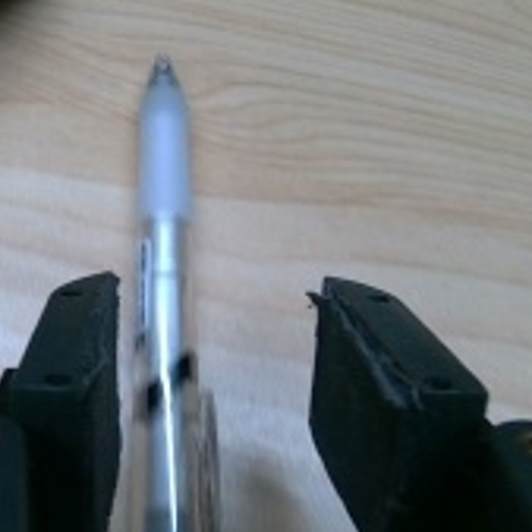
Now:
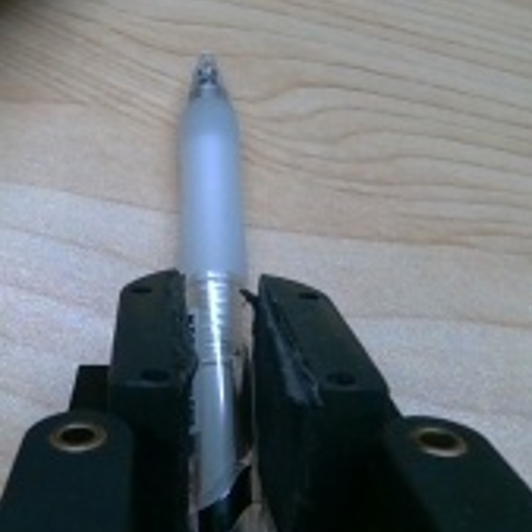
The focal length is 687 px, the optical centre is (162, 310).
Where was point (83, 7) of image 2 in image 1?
[51, 27]
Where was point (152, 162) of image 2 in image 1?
[109, 146]
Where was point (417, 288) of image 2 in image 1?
[327, 238]
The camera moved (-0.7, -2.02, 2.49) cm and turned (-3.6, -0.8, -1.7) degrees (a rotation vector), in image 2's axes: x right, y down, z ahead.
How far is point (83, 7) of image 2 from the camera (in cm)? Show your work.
In image 1: (51, 27)
Lens distortion: small
Without the rotation = (51, 27) rotated by (3.6, 0.8, 1.7) degrees = (67, -27)
Parallax in y = -27 − 7 = -34 px
Pixels from centre = -27 − 310 = -337 px
Depth = (focal length × move down − pixels from centre × move ahead) / parallax = (687 × (-2.02) − (-337) × 2.49) / (-34) = (-1387.74 − (-839.13)) / (-34) = -548.61 / (-34) = 16.1 cm
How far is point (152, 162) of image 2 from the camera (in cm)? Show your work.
In image 1: (109, 146)
Lens distortion: small
Without the rotation = (109, 146) rotated by (3.6, 0.8, 1.7) degrees = (123, 98)
Parallax in y = 98 − 162 = -64 px
Pixels from centre = 98 − 310 = -212 px
Depth = (focal length × move down − pixels from centre × move ahead) / parallax = (687 × (-2.02) − (-212) × 2.49) / (-64) = (-1387.74 − (-527.88)) / (-64) = -859.86 / (-64) = 13.4 cm
